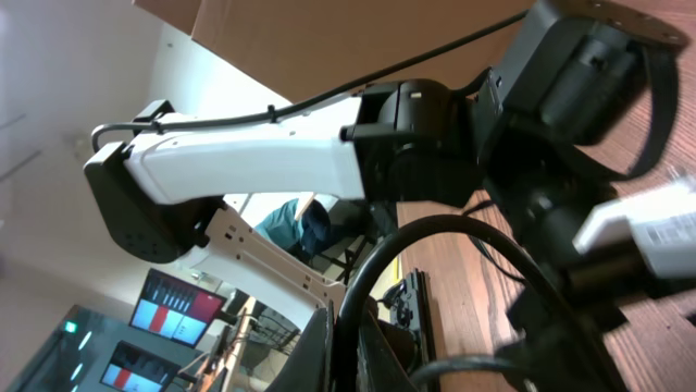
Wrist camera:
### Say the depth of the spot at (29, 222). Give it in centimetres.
Around 307.4 centimetres.

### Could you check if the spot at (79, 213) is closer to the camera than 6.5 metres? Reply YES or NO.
YES.

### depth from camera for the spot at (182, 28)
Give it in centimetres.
Around 84.6 centimetres.

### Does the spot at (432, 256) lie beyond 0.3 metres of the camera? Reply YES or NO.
YES.

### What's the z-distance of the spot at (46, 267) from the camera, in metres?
Around 3.386 metres.

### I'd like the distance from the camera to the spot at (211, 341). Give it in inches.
Around 75.6 inches.

